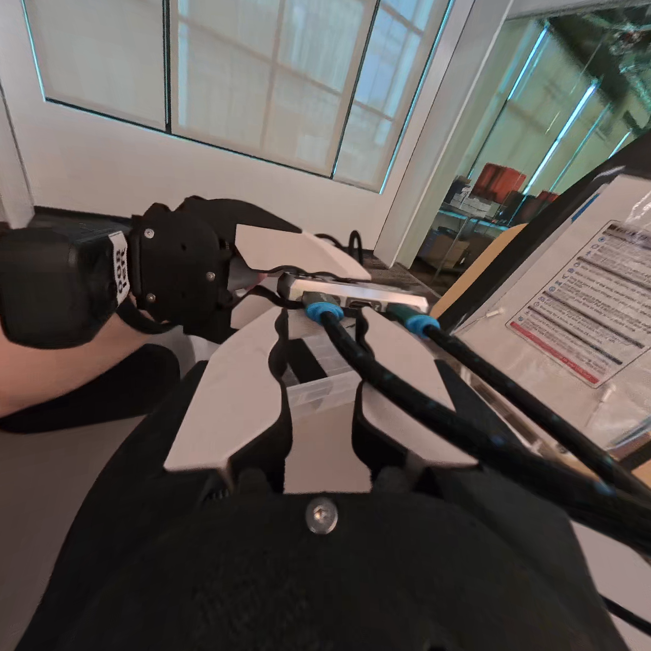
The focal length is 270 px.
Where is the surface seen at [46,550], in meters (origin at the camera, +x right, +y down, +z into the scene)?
(-0.241, 0.195, 0.236)

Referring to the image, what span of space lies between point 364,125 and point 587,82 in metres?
3.536

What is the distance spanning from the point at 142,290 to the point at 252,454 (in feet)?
0.513

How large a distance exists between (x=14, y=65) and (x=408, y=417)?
2924 mm

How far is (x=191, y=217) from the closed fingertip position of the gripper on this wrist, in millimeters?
99

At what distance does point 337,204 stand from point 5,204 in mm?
2672

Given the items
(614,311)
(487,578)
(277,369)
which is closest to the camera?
(487,578)

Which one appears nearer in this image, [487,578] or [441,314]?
[487,578]

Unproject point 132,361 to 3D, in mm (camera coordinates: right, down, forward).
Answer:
(-277, 52, 391)

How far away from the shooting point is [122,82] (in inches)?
75.18

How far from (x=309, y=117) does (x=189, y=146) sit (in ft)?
3.705

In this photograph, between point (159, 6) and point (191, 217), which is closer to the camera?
point (191, 217)

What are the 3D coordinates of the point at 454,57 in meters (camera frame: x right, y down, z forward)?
(1.269, -2.633, 2.686)

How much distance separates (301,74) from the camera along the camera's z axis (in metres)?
2.347

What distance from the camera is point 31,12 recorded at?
159.3 cm

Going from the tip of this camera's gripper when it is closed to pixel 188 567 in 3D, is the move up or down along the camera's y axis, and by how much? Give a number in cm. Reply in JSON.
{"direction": "down", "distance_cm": 4.6}

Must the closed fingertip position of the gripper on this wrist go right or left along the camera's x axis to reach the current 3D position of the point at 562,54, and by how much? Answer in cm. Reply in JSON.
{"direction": "right", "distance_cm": 286.8}

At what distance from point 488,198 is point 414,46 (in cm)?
185.5

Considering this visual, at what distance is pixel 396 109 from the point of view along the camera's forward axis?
2880mm

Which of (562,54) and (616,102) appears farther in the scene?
(616,102)

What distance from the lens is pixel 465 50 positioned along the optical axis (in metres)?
2.593

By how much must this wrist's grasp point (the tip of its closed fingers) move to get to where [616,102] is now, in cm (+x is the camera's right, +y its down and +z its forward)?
(445.6, -340.9, 403.5)

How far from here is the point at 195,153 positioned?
2.287 metres

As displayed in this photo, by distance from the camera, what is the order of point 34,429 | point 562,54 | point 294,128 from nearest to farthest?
point 34,429, point 294,128, point 562,54

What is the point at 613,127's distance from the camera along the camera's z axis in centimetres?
453.9

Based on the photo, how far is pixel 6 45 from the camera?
62.51 inches

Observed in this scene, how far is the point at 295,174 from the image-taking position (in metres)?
2.759
